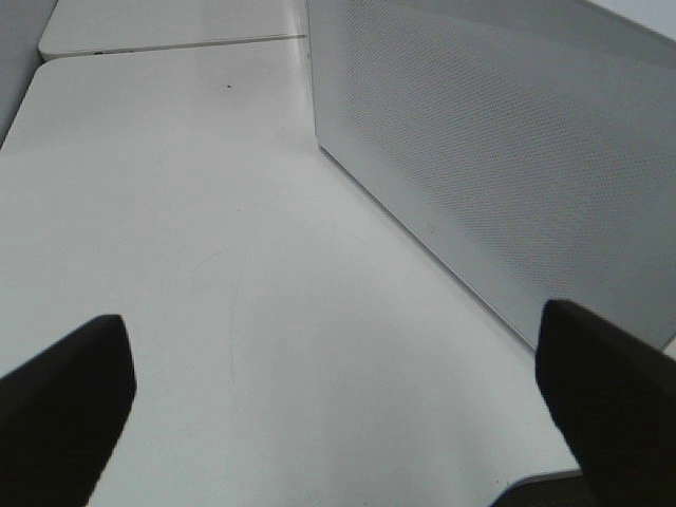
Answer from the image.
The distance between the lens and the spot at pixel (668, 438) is 8.0cm.
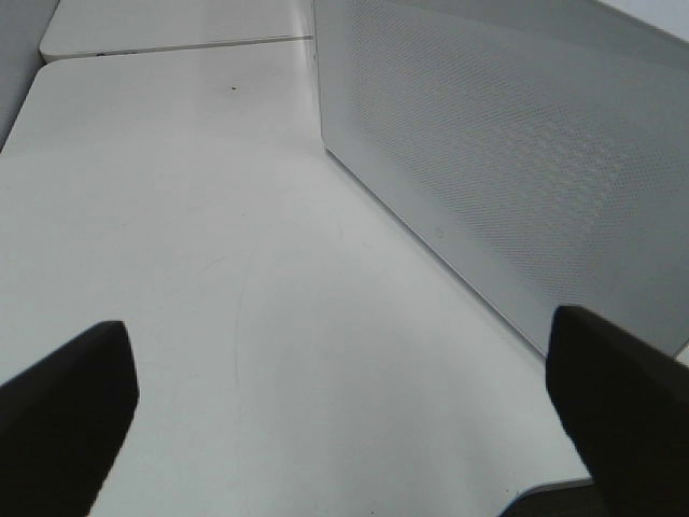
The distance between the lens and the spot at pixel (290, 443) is 36.0cm.
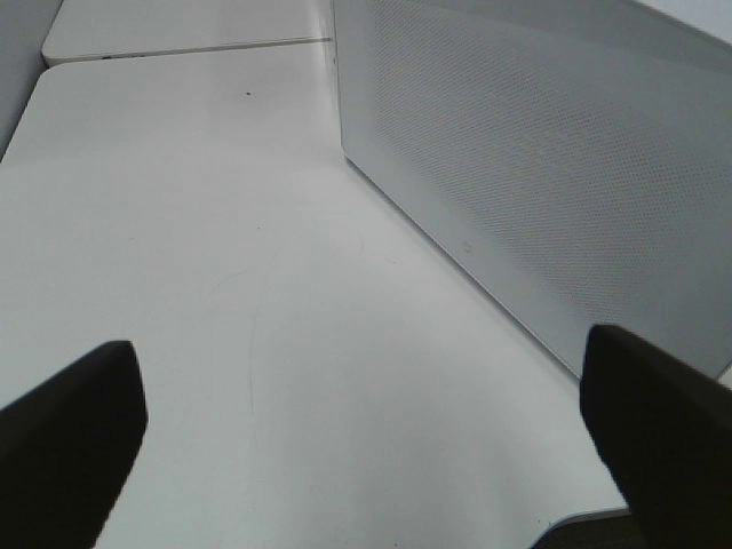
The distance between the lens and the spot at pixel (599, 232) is 30.4cm.
